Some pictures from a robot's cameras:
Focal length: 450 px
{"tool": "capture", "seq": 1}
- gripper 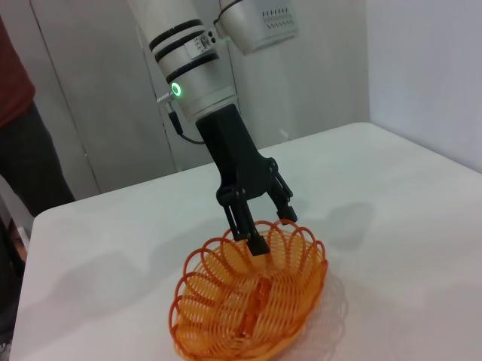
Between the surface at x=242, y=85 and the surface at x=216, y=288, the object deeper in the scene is the surface at x=242, y=85.
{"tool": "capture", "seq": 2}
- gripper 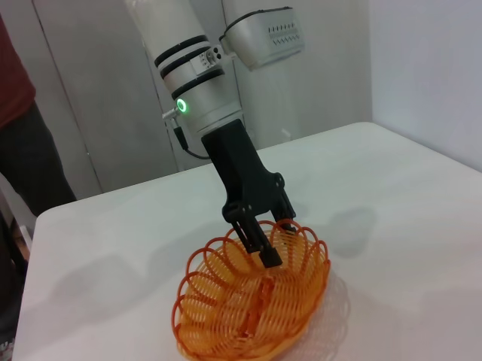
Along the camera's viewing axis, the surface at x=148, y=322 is 45.4 centimetres out.
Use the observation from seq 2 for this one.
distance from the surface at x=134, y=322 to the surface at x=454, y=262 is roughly 33.0 centimetres
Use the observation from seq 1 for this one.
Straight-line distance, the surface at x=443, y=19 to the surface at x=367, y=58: 20.7 centimetres.
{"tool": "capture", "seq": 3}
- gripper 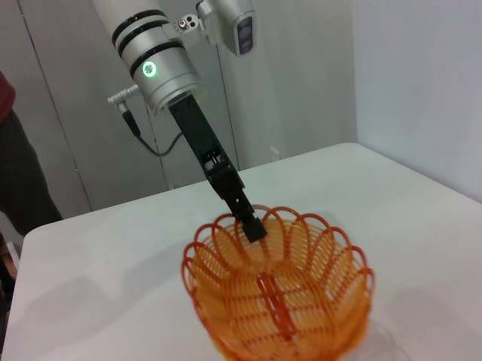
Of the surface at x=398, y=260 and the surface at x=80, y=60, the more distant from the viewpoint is the surface at x=80, y=60.
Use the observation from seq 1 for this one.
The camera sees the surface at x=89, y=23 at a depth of 171.9 centimetres.
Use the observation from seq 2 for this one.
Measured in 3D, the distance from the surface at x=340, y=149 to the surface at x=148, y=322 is 44.7 centimetres.
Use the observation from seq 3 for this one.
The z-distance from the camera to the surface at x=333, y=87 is 107.3 centimetres.
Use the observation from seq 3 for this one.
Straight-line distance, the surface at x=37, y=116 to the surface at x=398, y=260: 169.2 centimetres.
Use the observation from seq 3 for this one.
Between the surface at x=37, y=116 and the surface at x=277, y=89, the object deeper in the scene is the surface at x=37, y=116.
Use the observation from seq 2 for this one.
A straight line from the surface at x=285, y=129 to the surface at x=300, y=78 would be 27.6 centimetres long.
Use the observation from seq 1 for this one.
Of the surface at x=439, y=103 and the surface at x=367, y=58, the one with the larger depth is the surface at x=367, y=58.
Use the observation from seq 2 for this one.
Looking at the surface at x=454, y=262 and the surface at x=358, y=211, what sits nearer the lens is the surface at x=454, y=262.
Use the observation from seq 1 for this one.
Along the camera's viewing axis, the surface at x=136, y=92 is 188.9 centimetres out.
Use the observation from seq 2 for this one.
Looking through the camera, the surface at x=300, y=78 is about 131.2 centimetres away.
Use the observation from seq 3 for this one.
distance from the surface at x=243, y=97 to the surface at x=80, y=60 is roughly 64.6 centimetres
